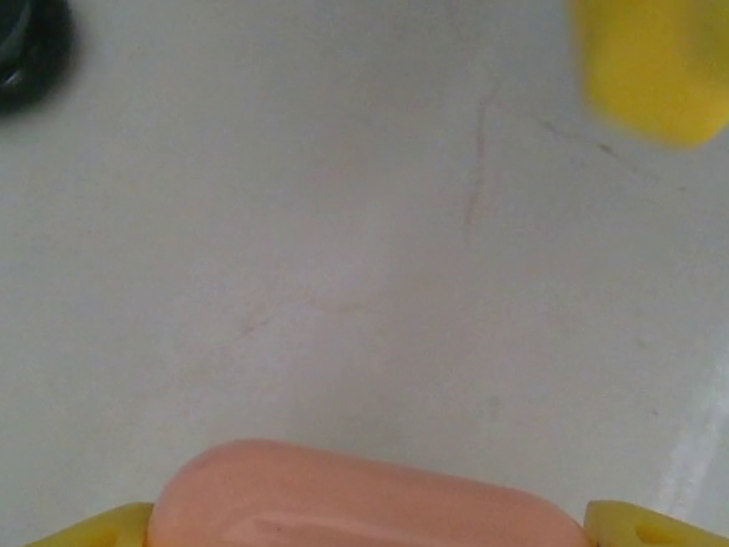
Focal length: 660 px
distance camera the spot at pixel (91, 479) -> 15.6cm
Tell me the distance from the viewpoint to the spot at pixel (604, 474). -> 15.9cm
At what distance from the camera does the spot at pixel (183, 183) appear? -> 17.4cm
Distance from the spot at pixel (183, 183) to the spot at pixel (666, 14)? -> 12.9cm
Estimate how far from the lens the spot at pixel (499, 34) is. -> 18.7cm
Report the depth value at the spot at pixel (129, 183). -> 17.4cm
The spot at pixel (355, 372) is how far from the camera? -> 16.3cm
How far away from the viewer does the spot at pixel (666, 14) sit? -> 7.5cm
